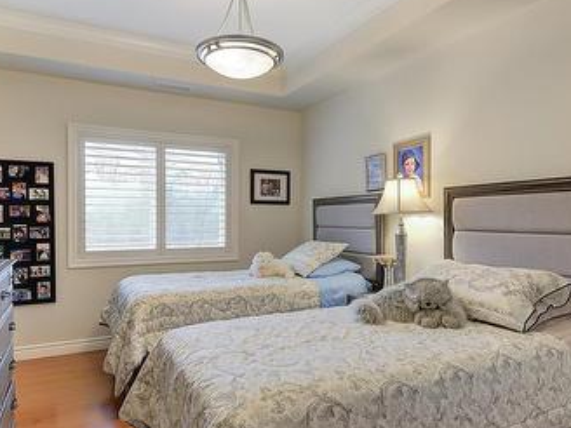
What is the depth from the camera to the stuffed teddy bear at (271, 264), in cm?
339.3
